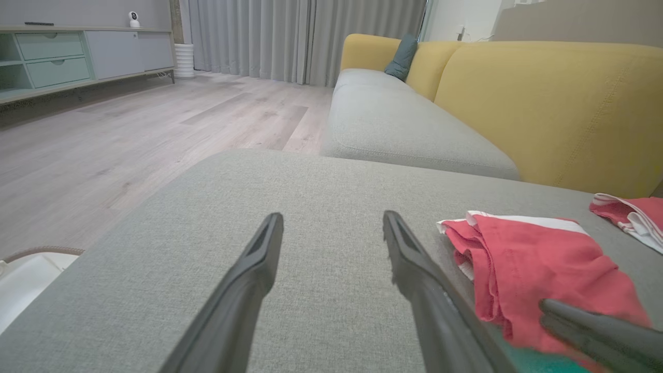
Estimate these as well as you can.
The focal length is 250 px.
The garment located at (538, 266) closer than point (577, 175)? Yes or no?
Yes.
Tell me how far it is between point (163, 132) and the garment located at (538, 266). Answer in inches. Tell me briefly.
Looks like 69.7 inches.
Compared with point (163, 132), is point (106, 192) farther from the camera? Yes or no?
No.
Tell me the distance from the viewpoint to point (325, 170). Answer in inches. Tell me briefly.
Roughly 17.3 inches from the viewpoint.
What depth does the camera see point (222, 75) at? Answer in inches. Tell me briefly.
The depth is 133.8 inches.
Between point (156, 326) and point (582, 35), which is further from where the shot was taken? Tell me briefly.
It's point (582, 35).
